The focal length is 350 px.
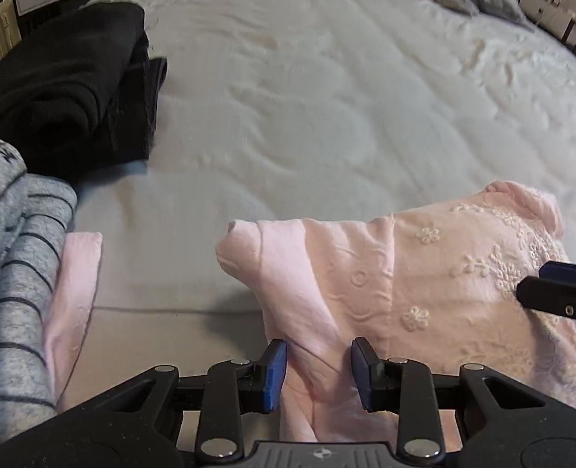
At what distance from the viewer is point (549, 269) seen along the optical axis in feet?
0.503

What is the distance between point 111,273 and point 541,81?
2.663 feet

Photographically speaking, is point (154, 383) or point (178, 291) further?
point (178, 291)

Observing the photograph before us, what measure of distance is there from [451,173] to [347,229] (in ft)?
0.670

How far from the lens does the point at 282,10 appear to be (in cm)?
60.1

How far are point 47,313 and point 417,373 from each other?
204mm

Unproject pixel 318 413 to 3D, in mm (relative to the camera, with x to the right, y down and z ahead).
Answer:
(12, 78, 135)

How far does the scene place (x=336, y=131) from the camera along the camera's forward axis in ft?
1.101

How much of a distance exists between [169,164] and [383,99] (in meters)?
0.257

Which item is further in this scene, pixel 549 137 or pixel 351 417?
pixel 549 137

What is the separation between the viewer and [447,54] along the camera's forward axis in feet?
1.724

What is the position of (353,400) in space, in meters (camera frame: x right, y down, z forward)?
(0.027, 0.070, 0.133)

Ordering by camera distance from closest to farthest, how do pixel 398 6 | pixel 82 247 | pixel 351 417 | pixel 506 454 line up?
pixel 506 454
pixel 351 417
pixel 82 247
pixel 398 6

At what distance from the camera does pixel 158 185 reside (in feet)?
0.914

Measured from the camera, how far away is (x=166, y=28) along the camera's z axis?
0.521 m

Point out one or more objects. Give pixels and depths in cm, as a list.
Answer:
- grey bed [343, 107]: 36.4 cm

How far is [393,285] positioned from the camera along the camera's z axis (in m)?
0.149

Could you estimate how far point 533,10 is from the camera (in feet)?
4.404
